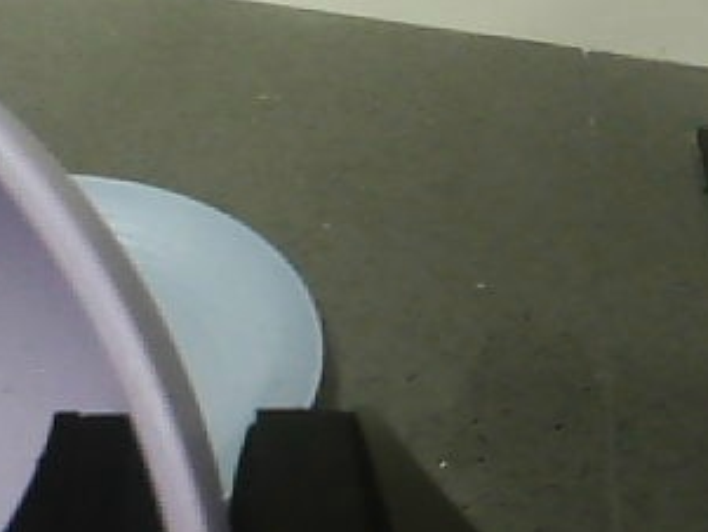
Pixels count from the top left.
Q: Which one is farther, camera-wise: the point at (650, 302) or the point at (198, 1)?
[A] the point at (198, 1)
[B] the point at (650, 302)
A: A
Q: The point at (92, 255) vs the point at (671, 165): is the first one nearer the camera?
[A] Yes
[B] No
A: A
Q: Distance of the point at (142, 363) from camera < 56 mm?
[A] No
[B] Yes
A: A
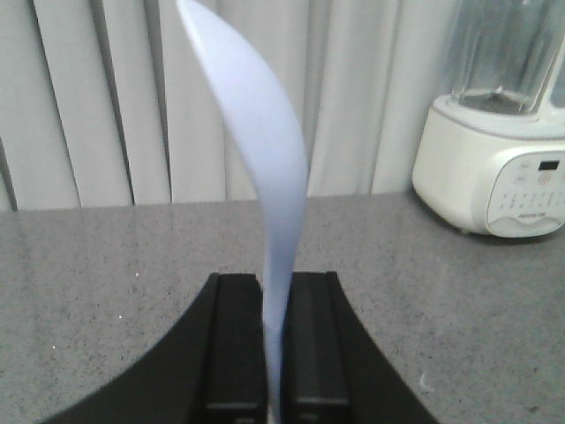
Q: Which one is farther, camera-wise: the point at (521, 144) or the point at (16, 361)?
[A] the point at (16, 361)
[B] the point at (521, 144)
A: B
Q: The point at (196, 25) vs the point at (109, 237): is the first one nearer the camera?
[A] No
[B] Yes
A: B
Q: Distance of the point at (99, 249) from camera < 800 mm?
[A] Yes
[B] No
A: A
